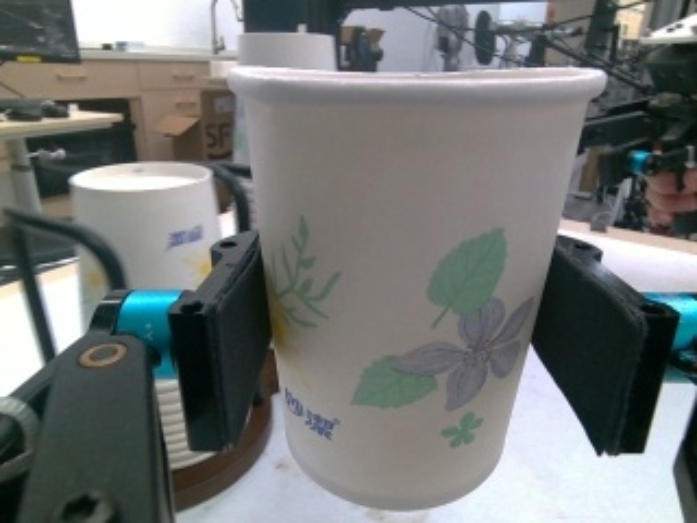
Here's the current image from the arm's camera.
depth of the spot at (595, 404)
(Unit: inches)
About 2.8 inches from the camera.
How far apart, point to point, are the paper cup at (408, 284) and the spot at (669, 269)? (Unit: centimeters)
~51.4 centimeters
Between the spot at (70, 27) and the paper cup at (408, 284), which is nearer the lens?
The paper cup at (408, 284), by the look of it.
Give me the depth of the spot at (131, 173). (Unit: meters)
I'd say 0.200 meters.
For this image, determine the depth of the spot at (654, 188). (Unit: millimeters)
Roughly 369 millimeters.
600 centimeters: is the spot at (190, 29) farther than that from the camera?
no
